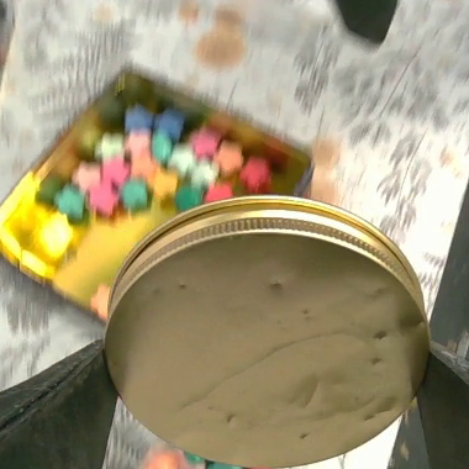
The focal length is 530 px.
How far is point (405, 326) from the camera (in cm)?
12.4
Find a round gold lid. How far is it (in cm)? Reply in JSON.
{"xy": [268, 331], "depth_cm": 12.3}
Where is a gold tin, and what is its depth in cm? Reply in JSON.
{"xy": [68, 253], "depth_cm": 39.9}
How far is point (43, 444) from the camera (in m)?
0.10
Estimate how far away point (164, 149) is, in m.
0.41
